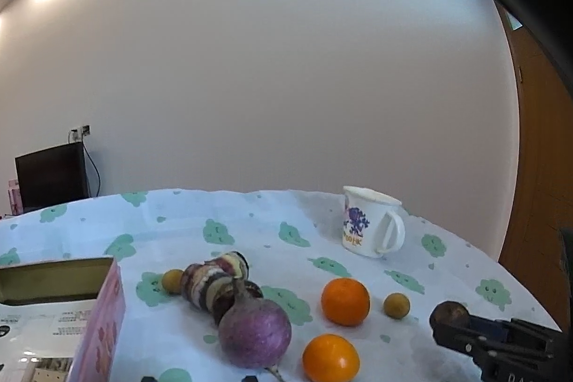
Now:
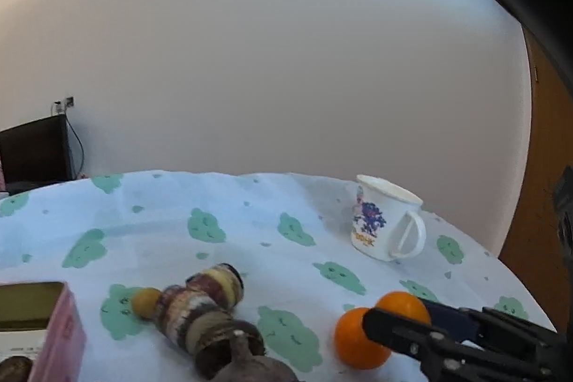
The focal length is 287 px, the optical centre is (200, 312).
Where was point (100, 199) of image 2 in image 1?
[129, 210]
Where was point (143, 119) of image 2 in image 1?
[156, 148]
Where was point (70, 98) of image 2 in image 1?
[86, 126]
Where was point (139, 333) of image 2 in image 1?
[168, 302]
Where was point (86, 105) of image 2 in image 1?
[100, 132]
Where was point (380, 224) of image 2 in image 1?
[364, 225]
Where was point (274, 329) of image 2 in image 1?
[273, 299]
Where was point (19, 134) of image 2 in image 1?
[37, 160]
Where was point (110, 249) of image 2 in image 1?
[139, 249]
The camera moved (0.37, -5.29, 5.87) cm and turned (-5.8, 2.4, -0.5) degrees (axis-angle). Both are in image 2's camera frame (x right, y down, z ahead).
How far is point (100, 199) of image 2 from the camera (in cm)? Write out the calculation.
Same point in image 1: (129, 210)
Lens distortion: too large to triangulate
Depth ~ 32.4 cm
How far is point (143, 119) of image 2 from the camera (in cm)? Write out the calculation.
Same point in image 1: (156, 148)
Lens distortion: too large to triangulate
Depth ~ 121.2 cm
